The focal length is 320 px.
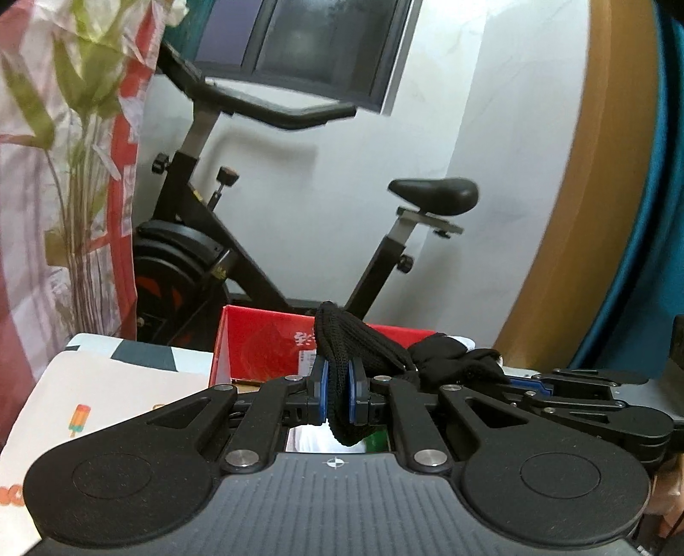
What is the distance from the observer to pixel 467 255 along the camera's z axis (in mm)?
899

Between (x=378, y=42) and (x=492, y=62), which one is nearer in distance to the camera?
(x=492, y=62)

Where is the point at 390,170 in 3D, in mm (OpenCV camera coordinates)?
(182, -393, 1024)

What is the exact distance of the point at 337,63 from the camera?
951mm

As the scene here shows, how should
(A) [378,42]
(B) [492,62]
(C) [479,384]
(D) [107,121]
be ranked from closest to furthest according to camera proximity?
(C) [479,384] < (D) [107,121] < (B) [492,62] < (A) [378,42]

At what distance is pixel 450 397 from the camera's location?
0.279 ft

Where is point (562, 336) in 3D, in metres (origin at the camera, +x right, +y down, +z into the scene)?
(0.591, 0.131, 0.677)

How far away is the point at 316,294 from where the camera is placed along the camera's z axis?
1.17m

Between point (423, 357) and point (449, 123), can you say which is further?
point (449, 123)

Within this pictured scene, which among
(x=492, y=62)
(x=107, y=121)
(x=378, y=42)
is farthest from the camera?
(x=378, y=42)

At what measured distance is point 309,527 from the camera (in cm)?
4.0

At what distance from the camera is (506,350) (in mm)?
681

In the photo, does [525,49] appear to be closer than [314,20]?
Yes

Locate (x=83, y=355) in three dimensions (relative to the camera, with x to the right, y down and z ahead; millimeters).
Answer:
(-373, 100, 351)

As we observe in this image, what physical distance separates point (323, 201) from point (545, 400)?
3.161 feet

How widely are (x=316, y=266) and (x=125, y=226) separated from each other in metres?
0.69

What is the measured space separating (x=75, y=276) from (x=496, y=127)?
109.2 cm

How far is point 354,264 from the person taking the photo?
1145mm

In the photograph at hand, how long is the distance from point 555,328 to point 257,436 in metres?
0.82

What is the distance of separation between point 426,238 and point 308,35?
0.89 meters

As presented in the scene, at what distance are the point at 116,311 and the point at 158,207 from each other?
0.950 ft

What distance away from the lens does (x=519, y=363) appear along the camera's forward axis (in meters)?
0.68

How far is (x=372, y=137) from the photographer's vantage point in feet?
3.17
